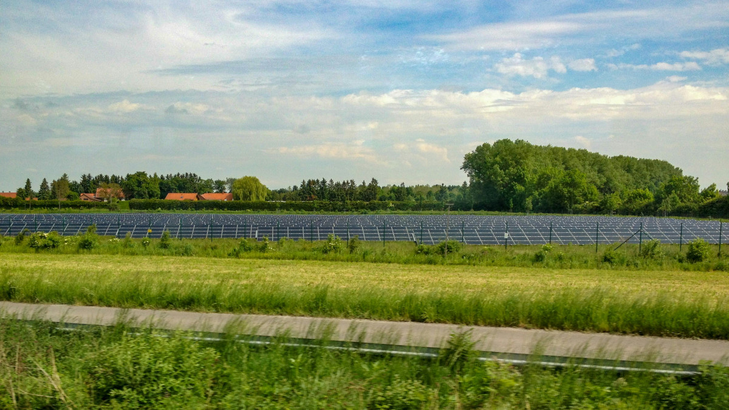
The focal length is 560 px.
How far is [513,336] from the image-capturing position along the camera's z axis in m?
8.55

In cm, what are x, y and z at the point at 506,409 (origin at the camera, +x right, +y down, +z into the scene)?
(145, 209, 572)

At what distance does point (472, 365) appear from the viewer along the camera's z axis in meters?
6.70

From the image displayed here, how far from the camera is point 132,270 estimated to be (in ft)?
67.4

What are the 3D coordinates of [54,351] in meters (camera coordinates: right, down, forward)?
(-4.08, 1.93, 7.35)

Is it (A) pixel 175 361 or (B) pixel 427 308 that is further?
(B) pixel 427 308

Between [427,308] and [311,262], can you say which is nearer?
[427,308]

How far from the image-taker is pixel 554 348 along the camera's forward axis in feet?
25.3

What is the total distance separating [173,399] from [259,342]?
58.5 inches

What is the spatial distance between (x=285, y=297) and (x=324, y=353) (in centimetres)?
343

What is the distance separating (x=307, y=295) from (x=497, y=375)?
4863mm

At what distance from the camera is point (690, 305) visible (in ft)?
31.8

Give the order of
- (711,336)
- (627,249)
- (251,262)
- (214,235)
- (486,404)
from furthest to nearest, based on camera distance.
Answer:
(214,235) > (627,249) > (251,262) > (711,336) > (486,404)

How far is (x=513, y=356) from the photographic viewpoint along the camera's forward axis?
23.5ft

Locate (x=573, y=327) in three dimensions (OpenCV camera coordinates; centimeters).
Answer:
(345, 201, 920)

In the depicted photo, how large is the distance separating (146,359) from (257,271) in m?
15.0

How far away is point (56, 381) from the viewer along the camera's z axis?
20.5 feet

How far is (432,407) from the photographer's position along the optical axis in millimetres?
5773

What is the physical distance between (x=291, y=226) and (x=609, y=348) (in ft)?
120

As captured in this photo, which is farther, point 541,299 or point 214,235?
point 214,235

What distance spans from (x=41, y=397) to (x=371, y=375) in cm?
364

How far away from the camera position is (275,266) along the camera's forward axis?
79.2 ft

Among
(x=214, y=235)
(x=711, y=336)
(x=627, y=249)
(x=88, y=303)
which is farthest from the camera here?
(x=214, y=235)
